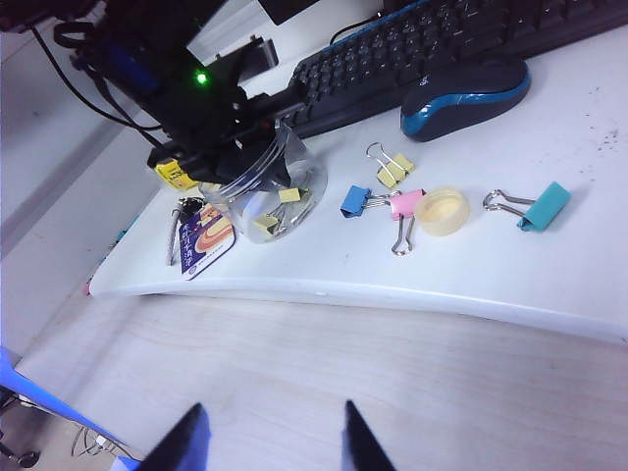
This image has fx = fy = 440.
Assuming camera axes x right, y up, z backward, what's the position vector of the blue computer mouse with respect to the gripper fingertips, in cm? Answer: [11.0, 13.6, -22.3]
